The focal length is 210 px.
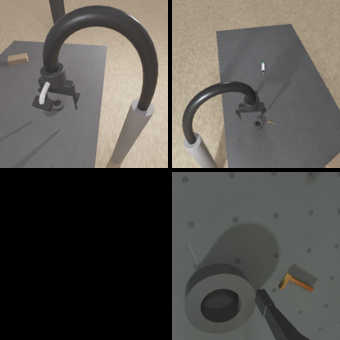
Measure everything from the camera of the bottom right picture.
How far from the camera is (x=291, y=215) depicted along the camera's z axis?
6.56 inches

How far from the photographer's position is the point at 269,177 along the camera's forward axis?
0.491 feet

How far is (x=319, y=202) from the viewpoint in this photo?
0.171 m

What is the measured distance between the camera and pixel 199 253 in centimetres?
15.2

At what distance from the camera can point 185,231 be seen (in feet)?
0.469

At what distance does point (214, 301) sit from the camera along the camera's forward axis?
17.2 cm
